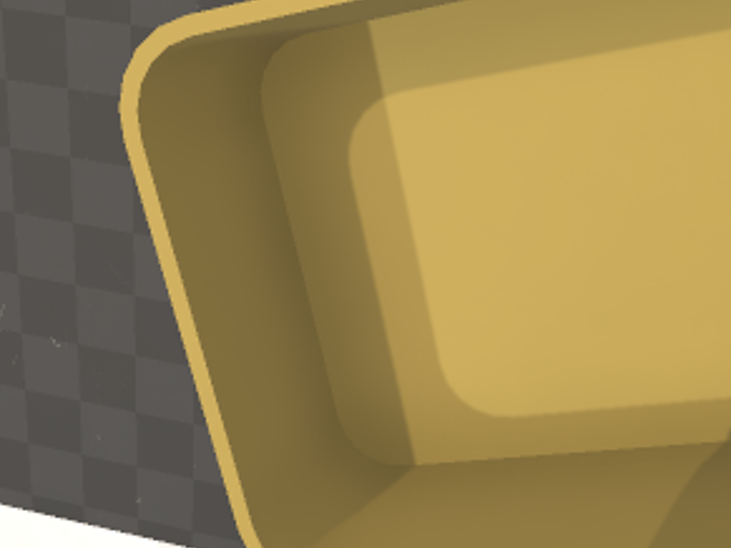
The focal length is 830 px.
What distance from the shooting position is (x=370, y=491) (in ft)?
1.02

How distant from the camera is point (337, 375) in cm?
32.6

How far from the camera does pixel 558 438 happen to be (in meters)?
0.30

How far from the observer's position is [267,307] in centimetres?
28.9

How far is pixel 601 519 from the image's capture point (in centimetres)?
25.7

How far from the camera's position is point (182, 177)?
9.91 inches

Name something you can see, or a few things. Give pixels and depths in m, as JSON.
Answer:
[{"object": "bin", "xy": [634, 247], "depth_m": 0.276}]

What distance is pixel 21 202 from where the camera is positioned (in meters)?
0.35

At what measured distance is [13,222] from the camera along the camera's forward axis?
0.36 meters
